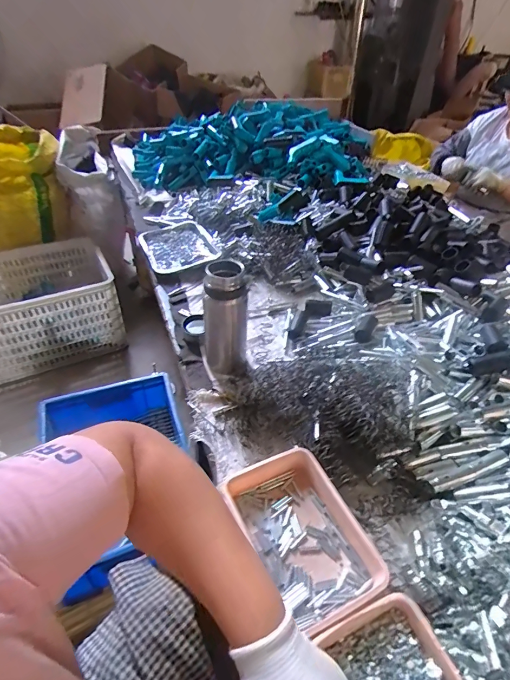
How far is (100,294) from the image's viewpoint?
4.672 ft

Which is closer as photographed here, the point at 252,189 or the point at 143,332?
the point at 252,189

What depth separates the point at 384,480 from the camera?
551 mm

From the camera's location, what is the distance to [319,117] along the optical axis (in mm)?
1691

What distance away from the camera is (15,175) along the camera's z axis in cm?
146.2

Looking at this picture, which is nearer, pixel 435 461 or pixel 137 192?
pixel 435 461

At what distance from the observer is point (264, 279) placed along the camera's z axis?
3.195ft

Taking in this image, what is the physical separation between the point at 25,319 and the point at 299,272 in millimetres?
1012

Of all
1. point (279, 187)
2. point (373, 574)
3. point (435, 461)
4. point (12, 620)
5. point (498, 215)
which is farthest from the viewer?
point (498, 215)

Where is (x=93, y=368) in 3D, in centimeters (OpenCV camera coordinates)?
(-67.2, 12.1, 154.7)

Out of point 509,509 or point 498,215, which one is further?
point 498,215

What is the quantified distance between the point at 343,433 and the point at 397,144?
2.162 m

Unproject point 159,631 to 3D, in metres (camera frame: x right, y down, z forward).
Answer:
(-0.125, 0.384, 0.489)

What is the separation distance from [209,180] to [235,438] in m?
1.042

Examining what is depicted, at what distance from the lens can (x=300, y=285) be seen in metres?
0.949

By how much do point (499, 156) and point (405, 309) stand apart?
1.200 metres

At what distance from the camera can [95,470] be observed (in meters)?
0.303

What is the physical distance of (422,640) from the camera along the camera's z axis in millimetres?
396

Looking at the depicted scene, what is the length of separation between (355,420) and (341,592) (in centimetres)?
21.5

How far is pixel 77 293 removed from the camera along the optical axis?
1380 millimetres

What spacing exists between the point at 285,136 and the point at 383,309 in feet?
2.695

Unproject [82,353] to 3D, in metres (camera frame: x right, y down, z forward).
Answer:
(-0.720, 0.057, 1.543)

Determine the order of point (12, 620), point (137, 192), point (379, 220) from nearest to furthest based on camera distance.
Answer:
point (12, 620) → point (379, 220) → point (137, 192)
